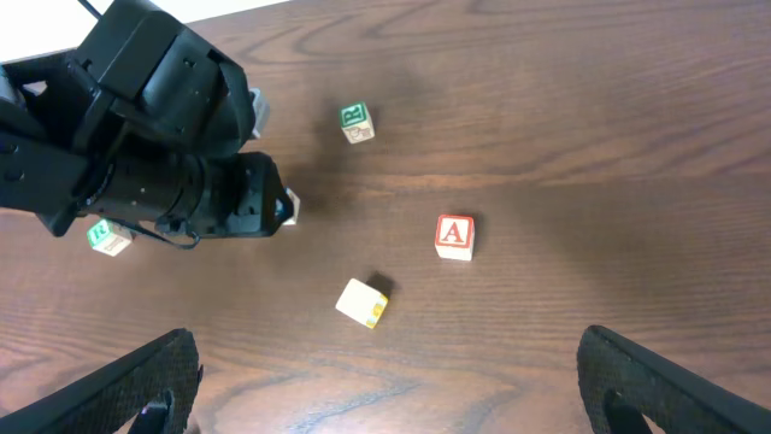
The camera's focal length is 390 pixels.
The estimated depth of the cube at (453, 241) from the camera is 33.8 centimeters.
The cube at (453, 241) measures 3.2 centimeters across.
